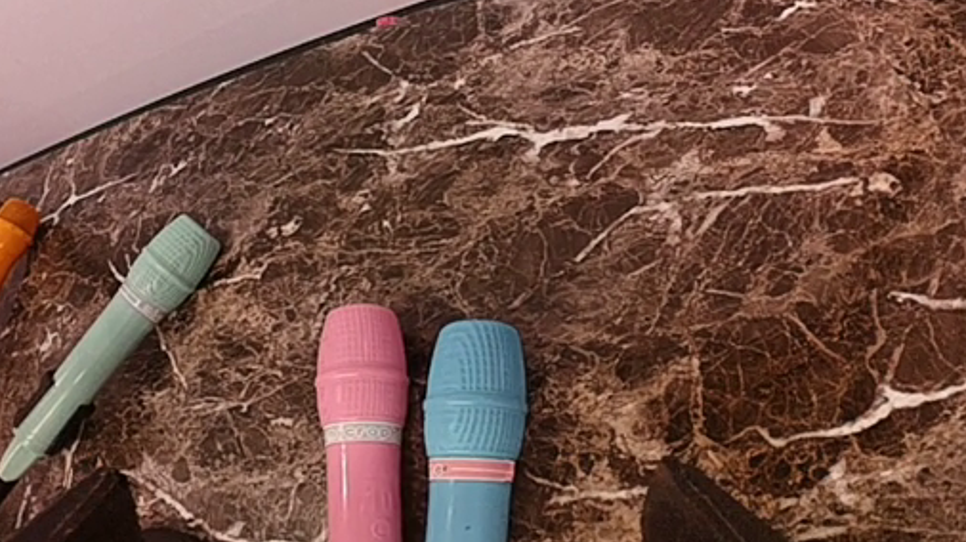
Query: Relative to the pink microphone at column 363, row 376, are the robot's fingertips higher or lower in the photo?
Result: Lower.
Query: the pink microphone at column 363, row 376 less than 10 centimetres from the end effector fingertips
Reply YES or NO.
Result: NO.
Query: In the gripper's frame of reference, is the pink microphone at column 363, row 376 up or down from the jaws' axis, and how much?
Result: 11.9 centimetres down.
